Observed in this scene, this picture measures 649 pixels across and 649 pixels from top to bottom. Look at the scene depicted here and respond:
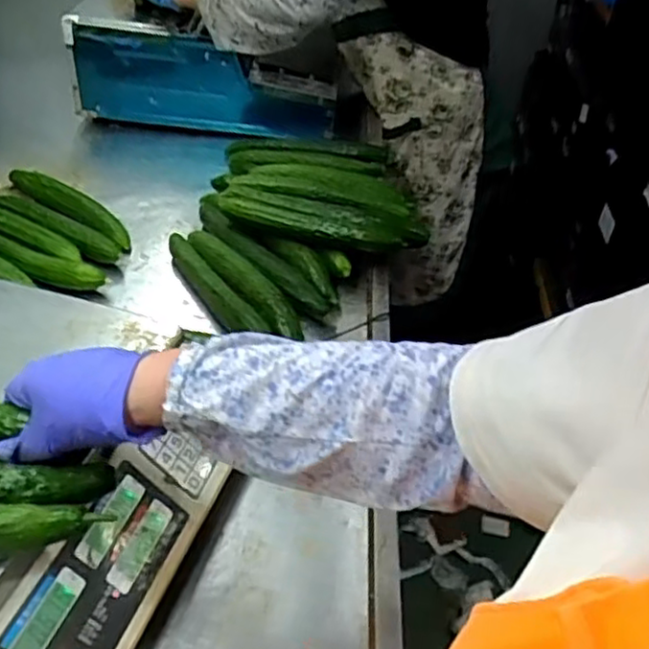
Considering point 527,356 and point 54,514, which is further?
point 54,514

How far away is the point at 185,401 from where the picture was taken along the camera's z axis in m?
0.427

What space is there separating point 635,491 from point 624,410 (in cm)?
5.0

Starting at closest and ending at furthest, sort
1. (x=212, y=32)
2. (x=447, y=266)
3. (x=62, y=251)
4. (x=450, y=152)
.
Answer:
(x=62, y=251), (x=212, y=32), (x=450, y=152), (x=447, y=266)

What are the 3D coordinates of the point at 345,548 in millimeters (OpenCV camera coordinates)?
(18, 195, 603)

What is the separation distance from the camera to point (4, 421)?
1.635ft

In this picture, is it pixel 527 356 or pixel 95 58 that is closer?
pixel 527 356

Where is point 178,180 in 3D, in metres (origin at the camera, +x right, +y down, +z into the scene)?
(-0.220, -0.217, 1.031)

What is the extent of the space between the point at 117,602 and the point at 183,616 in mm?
67

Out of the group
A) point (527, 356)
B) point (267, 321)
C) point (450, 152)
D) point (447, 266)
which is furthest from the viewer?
point (447, 266)

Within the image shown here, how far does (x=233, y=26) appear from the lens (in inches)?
38.65

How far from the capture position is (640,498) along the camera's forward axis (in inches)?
9.41

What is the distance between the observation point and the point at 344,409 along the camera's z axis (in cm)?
41.7

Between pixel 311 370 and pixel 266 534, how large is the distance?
24.9cm

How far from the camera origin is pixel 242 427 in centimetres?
42.5

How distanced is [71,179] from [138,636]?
726 millimetres

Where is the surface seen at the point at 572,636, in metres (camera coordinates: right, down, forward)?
(0.072, 0.090, 0.203)

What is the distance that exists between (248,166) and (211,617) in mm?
656

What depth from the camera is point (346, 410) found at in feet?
1.368

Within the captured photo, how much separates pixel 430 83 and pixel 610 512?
95.1cm

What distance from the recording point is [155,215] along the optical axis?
3.199ft

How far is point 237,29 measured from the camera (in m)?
0.981
